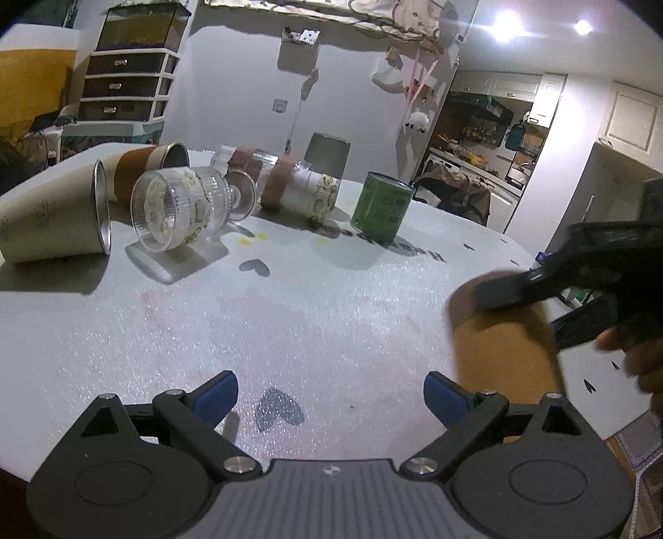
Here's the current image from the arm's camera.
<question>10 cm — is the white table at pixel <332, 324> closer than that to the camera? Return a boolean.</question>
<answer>false</answer>
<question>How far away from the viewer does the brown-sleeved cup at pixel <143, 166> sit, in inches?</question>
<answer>Its depth is about 10.3 in.</answer>
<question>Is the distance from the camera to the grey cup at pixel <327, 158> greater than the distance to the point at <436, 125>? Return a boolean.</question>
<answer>false</answer>
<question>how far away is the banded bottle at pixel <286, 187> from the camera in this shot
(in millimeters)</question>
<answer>It's roughly 371 mm from the lens.</answer>
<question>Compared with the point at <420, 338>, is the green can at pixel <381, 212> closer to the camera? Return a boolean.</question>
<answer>false</answer>
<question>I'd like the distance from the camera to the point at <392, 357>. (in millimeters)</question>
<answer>238 mm.</answer>
